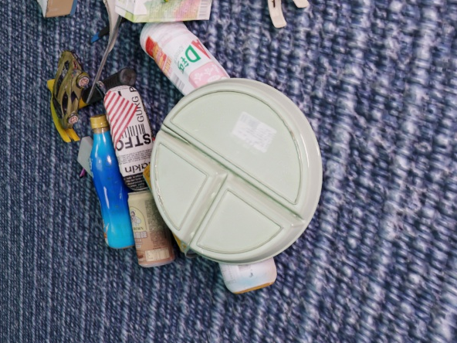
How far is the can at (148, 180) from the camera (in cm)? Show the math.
Endpoints: (145, 167), (190, 258)
Physical size ≈ 14.6 cm
Apparent size = √((190 - 145)² + (258 - 167)²) = 102 px
Focal length ≈ 710 px
Depth = focal length × physical size / apparent size = 710 × 14.6 / 102 = 101.6 cm
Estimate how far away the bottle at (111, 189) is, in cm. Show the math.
Endpoints: (95, 115), (122, 248)
Physical size ≈ 22.1 cm
Apparent size = √((122 - 95)² + (248 - 115)²) = 136 px
Depth = focal length × physical size / apparent size = 710 × 22.1 / 136 = 115.4 cm
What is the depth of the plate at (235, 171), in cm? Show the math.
Endpoints: (235, 78), (235, 264)
Physical size ≈ 22.6 cm
Apparent size = 264 - 78 = 186 px
Depth = focal length × physical size / apparent size = 710 × 22.6 / 186 = 86.3 cm
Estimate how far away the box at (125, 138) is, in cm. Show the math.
Endpoints: (120, 86), (144, 189)
Physical size ≈ 16.7 cm
Apparent size = √((144 - 120)² + (189 - 86)²) = 106 px
Depth = focal length × physical size / apparent size = 710 × 16.7 / 106 = 111.9 cm
